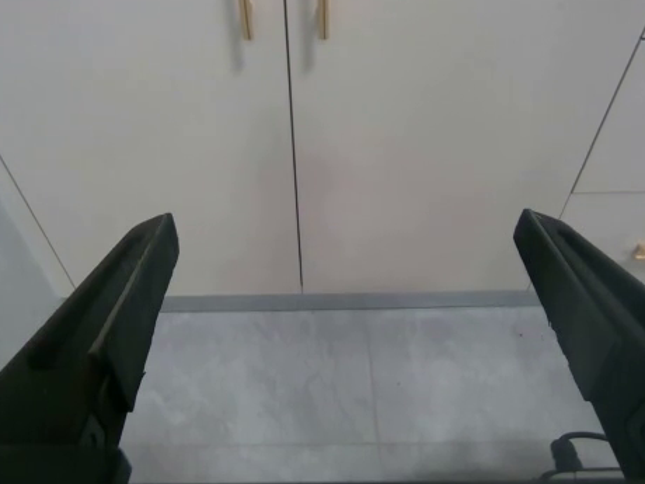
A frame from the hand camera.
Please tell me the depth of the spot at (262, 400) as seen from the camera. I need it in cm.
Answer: 76.2 cm
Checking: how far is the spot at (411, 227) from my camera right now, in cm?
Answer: 70.3 cm
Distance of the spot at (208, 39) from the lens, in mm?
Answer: 498 mm
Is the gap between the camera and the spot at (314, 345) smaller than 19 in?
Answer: No
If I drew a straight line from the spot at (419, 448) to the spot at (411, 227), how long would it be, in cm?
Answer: 35.1 cm
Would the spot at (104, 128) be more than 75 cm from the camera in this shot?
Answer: No
